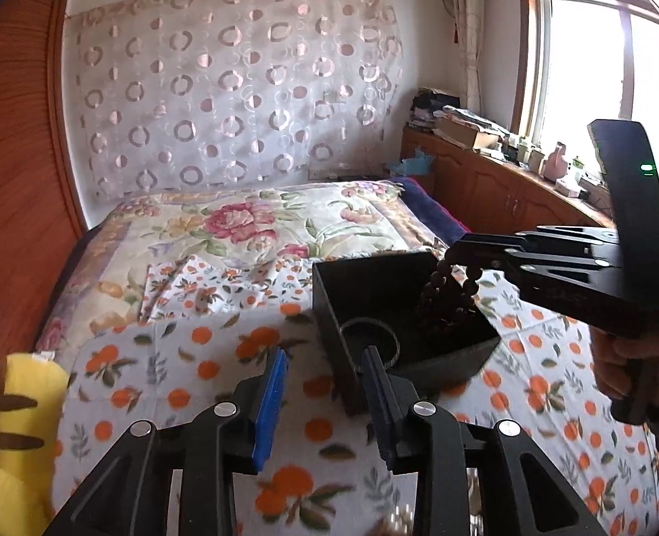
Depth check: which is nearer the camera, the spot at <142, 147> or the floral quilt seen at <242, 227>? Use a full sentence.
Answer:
For the spot at <142, 147> versus the floral quilt seen at <242, 227>, closer to the camera is the floral quilt seen at <242, 227>.
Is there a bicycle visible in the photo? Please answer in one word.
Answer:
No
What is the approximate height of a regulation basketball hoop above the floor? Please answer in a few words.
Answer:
About 3.05 metres (10 feet)
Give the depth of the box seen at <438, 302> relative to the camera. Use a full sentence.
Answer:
In this image, the depth of the box seen at <438, 302> is roughly 9.2 inches.
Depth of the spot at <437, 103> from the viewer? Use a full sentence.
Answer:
From the viewpoint of this photo, the spot at <437, 103> is 67.1 inches away.
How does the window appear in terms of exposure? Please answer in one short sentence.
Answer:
The window is overexposed and appears almost entirely white.
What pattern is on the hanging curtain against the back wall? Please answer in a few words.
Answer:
Rings and dots
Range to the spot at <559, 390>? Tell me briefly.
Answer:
The spot at <559, 390> sits 8.2 inches from the camera.
